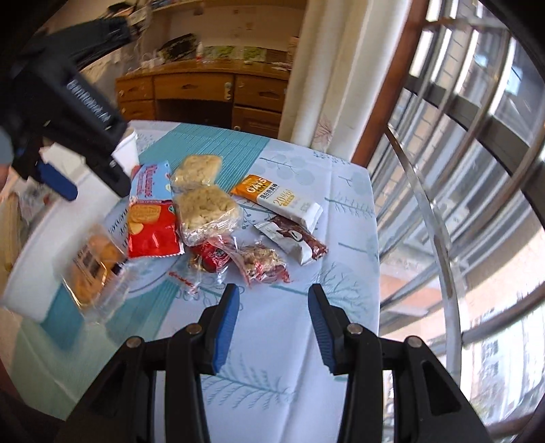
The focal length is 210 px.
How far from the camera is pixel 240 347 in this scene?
0.586 feet

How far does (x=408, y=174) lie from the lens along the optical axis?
1.144 ft

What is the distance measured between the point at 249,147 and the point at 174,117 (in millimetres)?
1087

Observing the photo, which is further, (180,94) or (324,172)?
(180,94)

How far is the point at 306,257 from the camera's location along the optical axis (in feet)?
0.768

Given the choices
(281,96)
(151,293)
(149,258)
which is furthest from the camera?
(281,96)

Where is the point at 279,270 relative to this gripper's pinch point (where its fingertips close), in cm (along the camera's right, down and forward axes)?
(0.6, 0.0, 8.3)

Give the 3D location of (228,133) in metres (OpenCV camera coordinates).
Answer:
(-0.097, -0.221, 0.409)

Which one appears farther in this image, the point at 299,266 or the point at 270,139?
the point at 270,139

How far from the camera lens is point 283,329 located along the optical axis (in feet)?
0.643

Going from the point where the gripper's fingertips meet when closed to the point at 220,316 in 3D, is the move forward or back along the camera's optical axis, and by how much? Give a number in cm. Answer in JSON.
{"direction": "back", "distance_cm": 4.2}

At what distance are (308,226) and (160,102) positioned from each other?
119.4 centimetres

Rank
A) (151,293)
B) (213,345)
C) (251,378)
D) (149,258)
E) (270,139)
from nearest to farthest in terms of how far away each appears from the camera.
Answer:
(213,345) < (251,378) < (151,293) < (149,258) < (270,139)

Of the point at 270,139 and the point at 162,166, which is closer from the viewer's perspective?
the point at 162,166

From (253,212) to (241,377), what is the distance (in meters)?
0.203

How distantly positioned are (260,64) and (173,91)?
0.489 meters

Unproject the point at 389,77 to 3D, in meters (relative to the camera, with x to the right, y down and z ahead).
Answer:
(0.315, -0.428, 0.378)

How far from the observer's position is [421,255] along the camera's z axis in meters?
1.054

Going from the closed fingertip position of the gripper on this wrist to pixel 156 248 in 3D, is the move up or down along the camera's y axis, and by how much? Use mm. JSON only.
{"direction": "up", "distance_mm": 22}

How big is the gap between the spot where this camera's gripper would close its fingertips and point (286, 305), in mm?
92

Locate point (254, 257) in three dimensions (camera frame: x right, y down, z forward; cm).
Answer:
(-1.9, 2.3, 20.9)

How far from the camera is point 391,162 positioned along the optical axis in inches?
19.36

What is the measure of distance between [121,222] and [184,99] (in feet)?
3.081

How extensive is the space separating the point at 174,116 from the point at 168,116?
66mm

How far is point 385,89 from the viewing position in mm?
411

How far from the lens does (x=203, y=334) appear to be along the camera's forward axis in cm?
7.5

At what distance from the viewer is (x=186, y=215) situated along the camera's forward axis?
0.196 metres
